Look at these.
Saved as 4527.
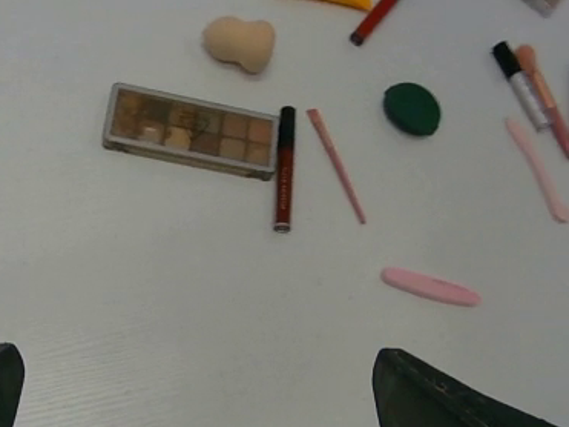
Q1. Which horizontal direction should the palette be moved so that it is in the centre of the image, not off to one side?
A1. right

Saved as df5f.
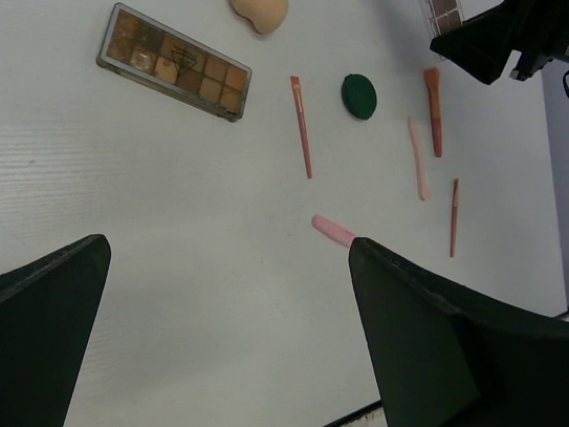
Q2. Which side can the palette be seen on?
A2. left

